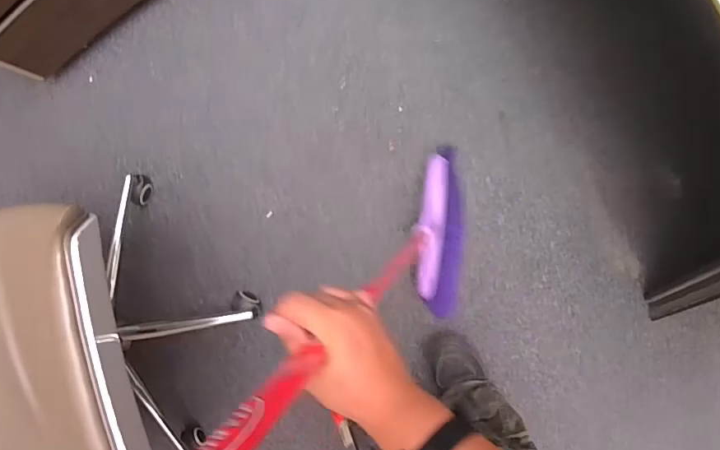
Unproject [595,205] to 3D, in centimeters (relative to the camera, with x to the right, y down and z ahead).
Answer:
(52.5, -4.6, 104.8)

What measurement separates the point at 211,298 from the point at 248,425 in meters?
0.855

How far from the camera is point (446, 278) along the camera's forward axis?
104.8 centimetres

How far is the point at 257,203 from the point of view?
1063mm

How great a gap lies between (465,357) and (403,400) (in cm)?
65.2

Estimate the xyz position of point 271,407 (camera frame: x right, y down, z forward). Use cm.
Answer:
(-5.7, 11.1, 29.5)

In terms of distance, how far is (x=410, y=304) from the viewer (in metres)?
1.038

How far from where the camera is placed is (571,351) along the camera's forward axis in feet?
3.416

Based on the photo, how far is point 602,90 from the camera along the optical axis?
3.494ft

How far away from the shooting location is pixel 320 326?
37.1 cm

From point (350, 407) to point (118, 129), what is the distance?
1.000 meters

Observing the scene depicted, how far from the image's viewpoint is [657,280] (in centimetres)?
103.1

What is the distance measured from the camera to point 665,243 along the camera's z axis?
1.019 meters

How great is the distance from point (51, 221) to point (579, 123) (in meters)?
1.041

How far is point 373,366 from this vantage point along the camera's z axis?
355 millimetres

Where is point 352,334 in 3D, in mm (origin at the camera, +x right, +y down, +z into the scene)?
(-6, 79, 361)
